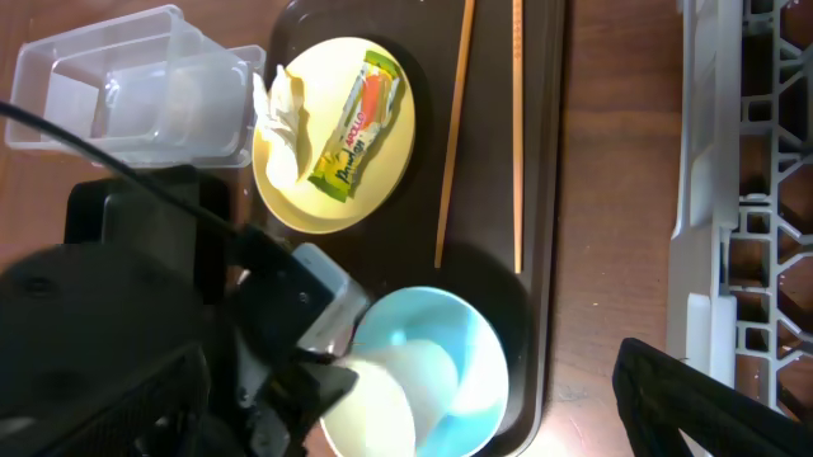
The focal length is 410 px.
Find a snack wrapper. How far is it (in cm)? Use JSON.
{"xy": [360, 133], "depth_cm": 37.6}
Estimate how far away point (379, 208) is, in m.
0.366
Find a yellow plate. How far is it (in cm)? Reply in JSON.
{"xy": [380, 191], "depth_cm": 36.3}
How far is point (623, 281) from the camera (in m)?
0.276
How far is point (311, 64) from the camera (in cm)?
40.2
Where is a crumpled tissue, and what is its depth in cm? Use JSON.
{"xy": [282, 121], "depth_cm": 39.4}
